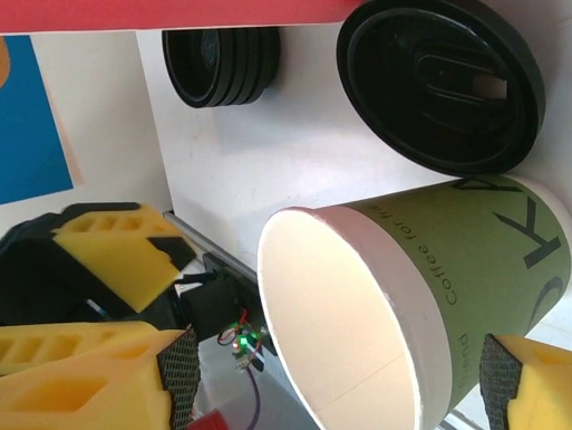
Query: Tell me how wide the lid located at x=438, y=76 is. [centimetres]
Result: 8.6 cm
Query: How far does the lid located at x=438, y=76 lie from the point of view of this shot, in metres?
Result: 0.191 m
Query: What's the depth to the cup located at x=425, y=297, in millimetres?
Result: 116 mm
